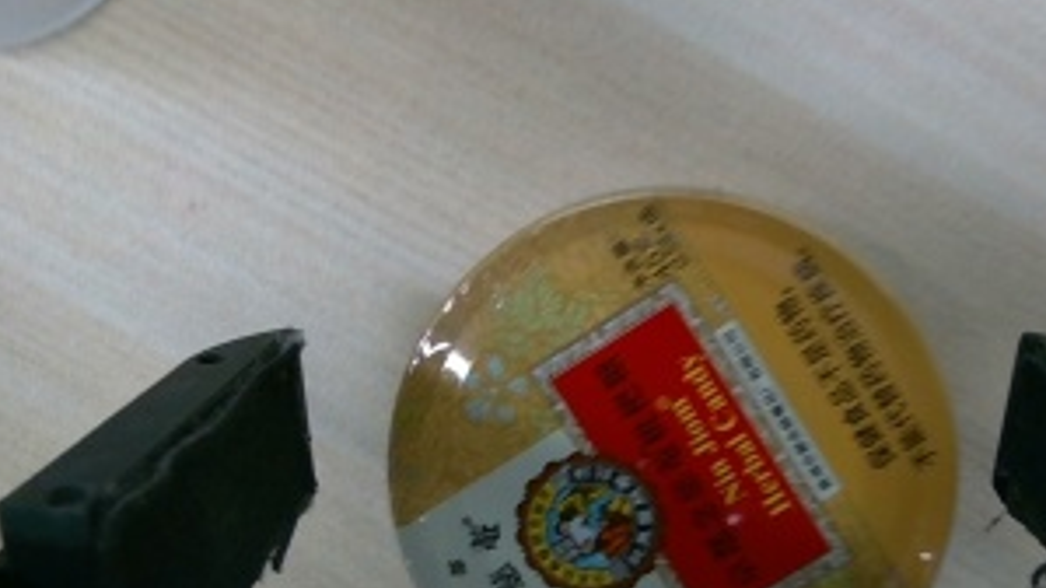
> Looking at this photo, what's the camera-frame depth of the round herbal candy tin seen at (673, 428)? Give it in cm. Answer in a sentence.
From the lens, the round herbal candy tin seen at (673, 428) is about 9.5 centimetres away.
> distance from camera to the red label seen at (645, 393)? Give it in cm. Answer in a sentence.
The red label seen at (645, 393) appears at a camera distance of 9.5 centimetres.
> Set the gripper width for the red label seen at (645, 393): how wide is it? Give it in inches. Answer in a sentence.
The width across the red label seen at (645, 393) works out to 0.6 inches.
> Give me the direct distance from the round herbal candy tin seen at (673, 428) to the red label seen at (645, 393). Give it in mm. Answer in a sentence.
The distance of the round herbal candy tin seen at (673, 428) from the red label seen at (645, 393) is about 6 millimetres.
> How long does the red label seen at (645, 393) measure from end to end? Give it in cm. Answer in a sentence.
The longest side of the red label seen at (645, 393) is approximately 3.7 centimetres.
